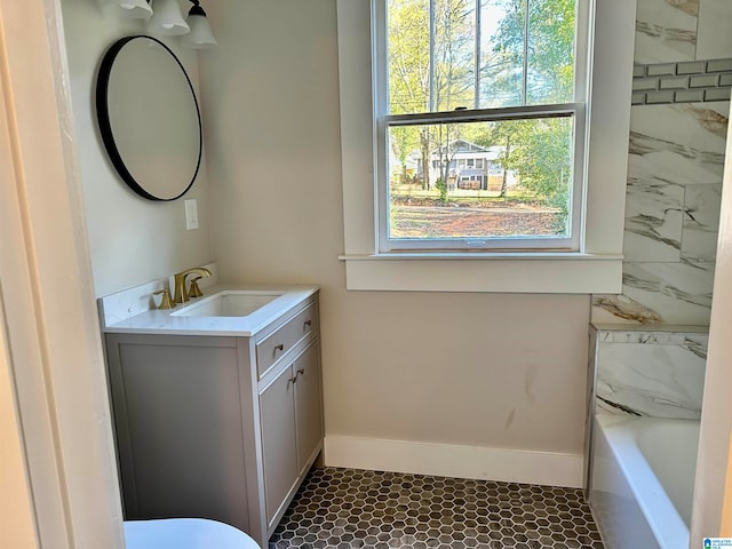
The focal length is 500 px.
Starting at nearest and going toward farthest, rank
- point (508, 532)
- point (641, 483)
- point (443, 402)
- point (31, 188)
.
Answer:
1. point (31, 188)
2. point (641, 483)
3. point (508, 532)
4. point (443, 402)

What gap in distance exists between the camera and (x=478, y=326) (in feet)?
7.24

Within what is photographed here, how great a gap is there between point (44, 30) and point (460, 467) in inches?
89.4

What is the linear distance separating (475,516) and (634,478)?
0.68 metres

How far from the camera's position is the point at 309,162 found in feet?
7.36

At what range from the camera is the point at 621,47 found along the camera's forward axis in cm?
190

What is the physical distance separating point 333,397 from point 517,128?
1480mm

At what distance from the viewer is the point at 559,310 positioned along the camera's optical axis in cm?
212

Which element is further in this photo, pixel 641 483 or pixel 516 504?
pixel 516 504

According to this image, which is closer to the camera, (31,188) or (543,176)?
(31,188)

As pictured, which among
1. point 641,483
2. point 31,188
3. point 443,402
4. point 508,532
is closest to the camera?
point 31,188

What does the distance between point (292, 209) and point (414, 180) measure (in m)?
0.58

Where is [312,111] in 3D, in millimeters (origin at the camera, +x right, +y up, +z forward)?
(-236, 722, 2199)

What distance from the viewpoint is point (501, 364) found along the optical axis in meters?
2.21

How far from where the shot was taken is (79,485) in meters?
0.57

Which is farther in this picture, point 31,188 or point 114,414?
point 114,414

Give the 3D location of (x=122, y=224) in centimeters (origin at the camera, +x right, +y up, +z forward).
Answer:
(-89, 18, 181)

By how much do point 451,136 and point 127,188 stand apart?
4.35ft

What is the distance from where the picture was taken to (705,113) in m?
1.89

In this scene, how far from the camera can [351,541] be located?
1903 millimetres

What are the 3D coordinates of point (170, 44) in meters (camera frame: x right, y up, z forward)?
(-0.80, 0.95, 2.04)

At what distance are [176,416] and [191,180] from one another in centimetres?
102

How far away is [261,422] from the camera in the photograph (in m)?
1.70
